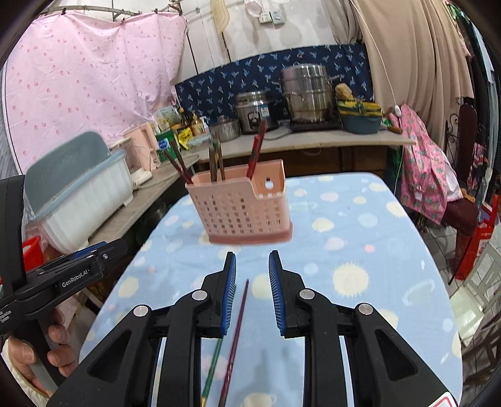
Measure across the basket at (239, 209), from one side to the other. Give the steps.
Real span ≈ 15.8 cm
Edges: (233, 166), (244, 243)
Apparent span = √((244 − 233)² + (243 − 166)²) = 78 px
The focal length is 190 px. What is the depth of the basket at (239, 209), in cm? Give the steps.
Distance = focal length × real span / apparent span = 190 × 15.8 / 78 = 38.5 cm
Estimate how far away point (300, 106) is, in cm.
87.1
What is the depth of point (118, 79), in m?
0.701
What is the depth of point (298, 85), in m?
0.810
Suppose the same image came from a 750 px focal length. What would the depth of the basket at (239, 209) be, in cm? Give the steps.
Distance = focal length × real span / apparent span = 750 × 15.8 / 78 = 151.9 cm
